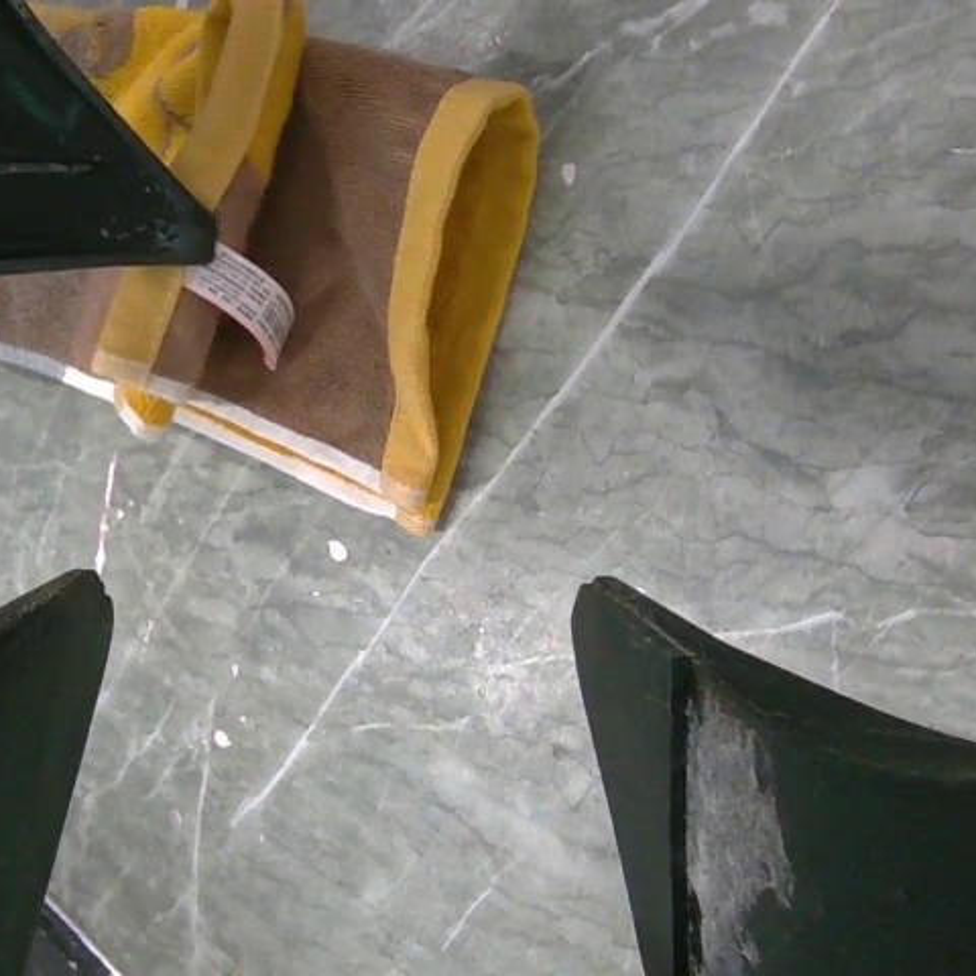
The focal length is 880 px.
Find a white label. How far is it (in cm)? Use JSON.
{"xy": [234, 285], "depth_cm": 24.8}
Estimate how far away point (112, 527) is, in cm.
35.3
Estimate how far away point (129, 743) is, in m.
0.359
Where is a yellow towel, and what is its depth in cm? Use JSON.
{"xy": [397, 163], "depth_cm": 22.3}
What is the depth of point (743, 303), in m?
0.201
